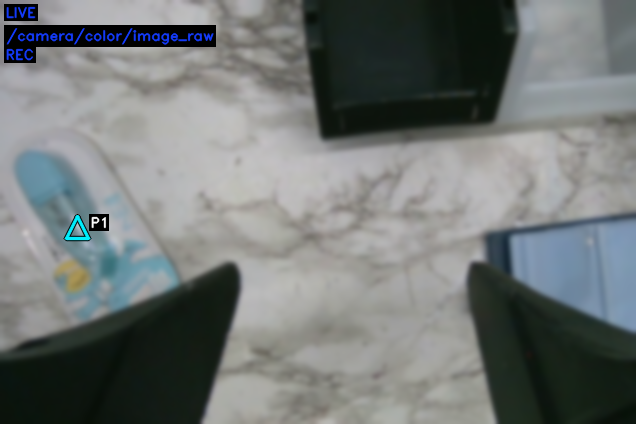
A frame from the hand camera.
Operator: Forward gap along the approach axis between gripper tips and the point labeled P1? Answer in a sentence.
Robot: The point labeled P1 lies ahead of the gripper tips, along the gripper axis, by 3.4 inches.
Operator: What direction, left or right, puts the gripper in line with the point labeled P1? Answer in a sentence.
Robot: To reach the point labeled P1, the hand has to go left.
